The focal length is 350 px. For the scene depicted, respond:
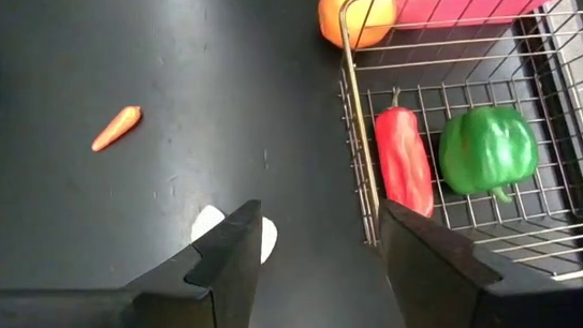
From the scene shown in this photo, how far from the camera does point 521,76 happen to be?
0.393 meters

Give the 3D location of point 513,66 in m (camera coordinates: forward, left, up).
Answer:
(0.395, -0.255, 0.112)

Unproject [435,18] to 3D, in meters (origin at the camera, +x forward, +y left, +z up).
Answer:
(0.367, -0.153, 0.155)

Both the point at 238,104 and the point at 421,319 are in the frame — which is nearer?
the point at 421,319

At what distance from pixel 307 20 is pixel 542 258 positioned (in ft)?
1.148

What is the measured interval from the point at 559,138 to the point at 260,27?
34.7 cm

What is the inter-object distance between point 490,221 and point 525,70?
0.184 meters

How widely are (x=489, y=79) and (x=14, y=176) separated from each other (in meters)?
0.492

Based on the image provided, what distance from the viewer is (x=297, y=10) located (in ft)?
1.254

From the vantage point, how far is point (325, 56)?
1.229 feet

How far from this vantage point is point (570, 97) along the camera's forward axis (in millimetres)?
371

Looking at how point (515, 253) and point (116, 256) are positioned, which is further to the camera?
point (515, 253)

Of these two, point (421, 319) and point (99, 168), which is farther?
point (99, 168)

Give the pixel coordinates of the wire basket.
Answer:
(555, 108)

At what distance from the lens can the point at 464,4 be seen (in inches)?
13.53

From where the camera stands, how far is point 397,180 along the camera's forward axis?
1.078ft

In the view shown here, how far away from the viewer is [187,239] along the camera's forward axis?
32.5cm

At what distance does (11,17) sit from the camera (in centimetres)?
35.0
